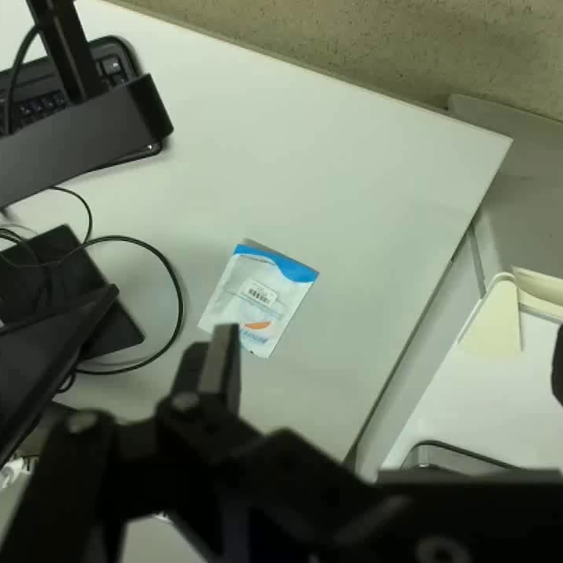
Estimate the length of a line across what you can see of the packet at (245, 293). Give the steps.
True span ~ 13.5 cm
Edge pixels: (219, 280), (293, 317)
Span in the image = sqrt((293 - 219)**2 + (317 - 280)**2) = 83 px
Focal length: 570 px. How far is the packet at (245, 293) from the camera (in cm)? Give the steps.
Distance = focal length * true span / span in the image = 570 * 13.5 / 83 = 92.7 cm
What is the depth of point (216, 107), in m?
0.78
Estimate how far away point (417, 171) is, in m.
0.77
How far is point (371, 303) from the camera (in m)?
0.90
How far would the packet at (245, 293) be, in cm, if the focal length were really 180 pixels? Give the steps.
Distance = focal length * true span / span in the image = 180 * 13.5 / 83 = 29.3 cm
